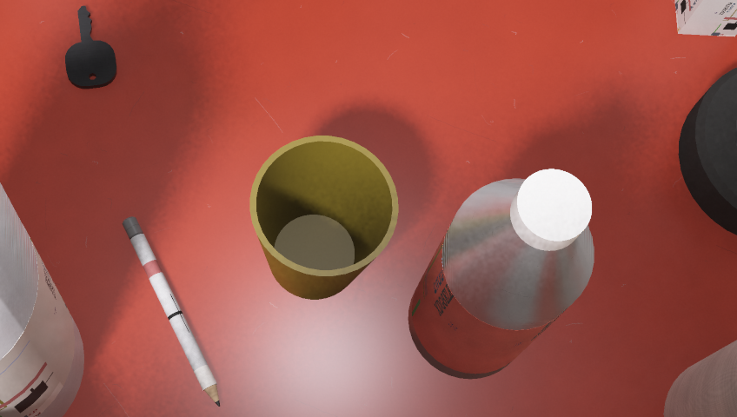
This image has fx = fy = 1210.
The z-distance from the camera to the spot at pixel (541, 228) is 47 cm.
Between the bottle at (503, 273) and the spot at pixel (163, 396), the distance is 21 cm.
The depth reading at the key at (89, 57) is 68 cm.
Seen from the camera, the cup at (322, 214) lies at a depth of 66 cm.
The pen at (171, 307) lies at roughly 63 cm from the camera.
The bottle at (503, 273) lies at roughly 50 cm from the camera.
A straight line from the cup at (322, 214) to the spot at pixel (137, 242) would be 10 cm long.
